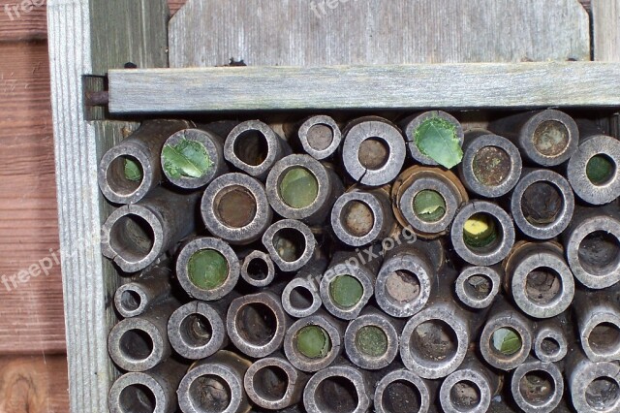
[INFO] camera-to-bundle of tubes distance: 26.5 centimeters.
[INFO] camera-to-horizontal wooden slat at (376, 85) distance: 25.5 centimeters.
[INFO] camera-to-dark cavity opening at (600, 252) distance: 27.2 centimeters.
[INFO] the dark cavity opening at (600, 252) physical width: 1.0 centimeters.
